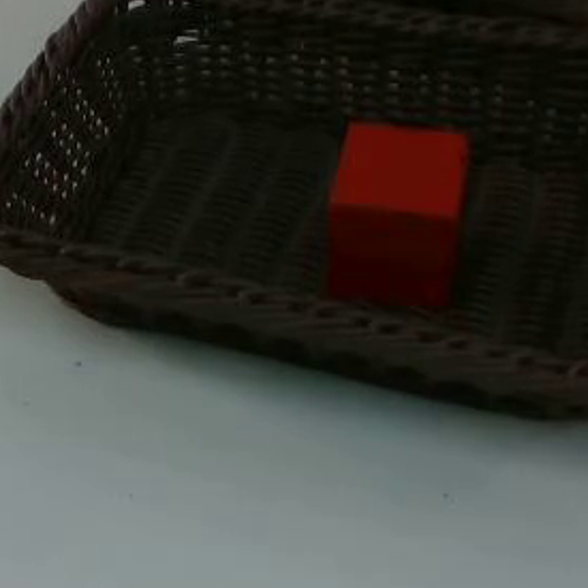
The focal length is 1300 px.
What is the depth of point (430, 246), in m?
0.495
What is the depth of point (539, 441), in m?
0.489
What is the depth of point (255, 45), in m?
0.591
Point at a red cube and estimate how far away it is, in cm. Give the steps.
Location: (398, 193)
Opposite edges: (330, 207), (459, 223)
Size in the image = √((459 − 330)² + (223 − 207)²) = 130 px
True size ≈ 4.8 cm
Distance from the camera = focal length × true size ÷ size in the image = 1300 × 4.8 ÷ 130 = 48.0 cm
